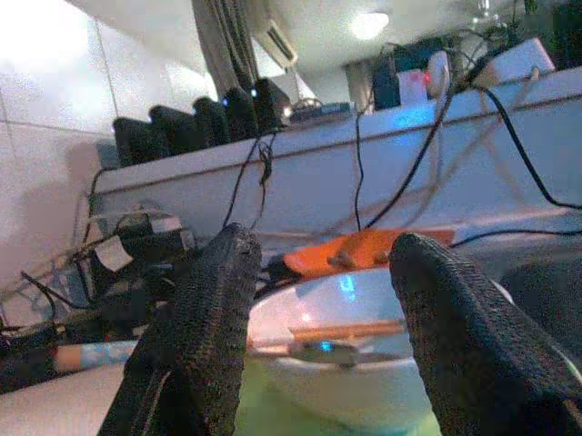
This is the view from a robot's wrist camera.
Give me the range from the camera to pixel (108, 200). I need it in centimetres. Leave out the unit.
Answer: 76.5
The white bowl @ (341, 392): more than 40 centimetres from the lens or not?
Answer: No
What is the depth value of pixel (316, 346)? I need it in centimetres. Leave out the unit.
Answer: 22.0
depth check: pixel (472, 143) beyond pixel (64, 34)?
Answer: No
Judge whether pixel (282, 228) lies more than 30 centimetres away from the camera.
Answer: Yes
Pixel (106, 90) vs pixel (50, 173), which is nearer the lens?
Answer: pixel (50, 173)
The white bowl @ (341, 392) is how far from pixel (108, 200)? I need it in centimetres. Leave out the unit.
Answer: 73.0
